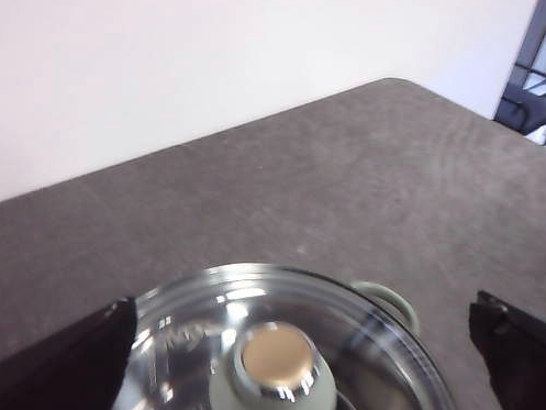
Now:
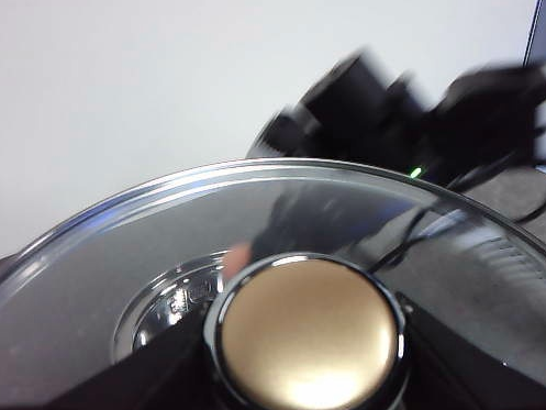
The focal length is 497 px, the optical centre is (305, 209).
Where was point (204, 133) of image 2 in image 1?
[180, 81]
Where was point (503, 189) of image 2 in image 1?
[539, 182]
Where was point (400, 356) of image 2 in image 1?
on the gripper
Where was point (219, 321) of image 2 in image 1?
moved
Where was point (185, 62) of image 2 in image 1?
out of view
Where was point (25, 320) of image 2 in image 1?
out of view
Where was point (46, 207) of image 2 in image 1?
out of view
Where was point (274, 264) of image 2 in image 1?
moved
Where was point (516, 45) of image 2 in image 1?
[525, 8]
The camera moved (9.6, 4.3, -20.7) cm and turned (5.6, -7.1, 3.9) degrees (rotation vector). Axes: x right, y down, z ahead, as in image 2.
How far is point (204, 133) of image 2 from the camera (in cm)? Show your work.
In image 1: (180, 81)
Lens distortion: small
Corrected for the turn = (180, 81) rotated by (-5.6, 7.1, -3.9) degrees = (239, 140)
Disparity in x = 239 - 204 = 35 px
Pixels from centre = 239 - 305 = -66 px
Depth = (focal length * move right - pixels from centre * move ahead) / disparity = (497 * 9.6 - (-66) * (-20.7)) / 35 = (4771.2 - 1366.2) / 35 = 3405 / 35 = 97.3 cm
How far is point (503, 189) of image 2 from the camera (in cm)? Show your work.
In image 1: (539, 182)
Lens distortion: small
Corrected for the turn = (539, 182) rotated by (-5.6, 7.1, -3.9) degrees = (618, 211)
Disparity in x = 618 - 503 = 115 px
Pixels from centre = 618 - 305 = 313 px
Depth = (focal length * move right - pixels from centre * move ahead) / disparity = (497 * 9.6 - 313 * (-20.7)) / 115 = (4771.2 - (-6479.1)) / 115 = 11250.3 / 115 = 97.8 cm
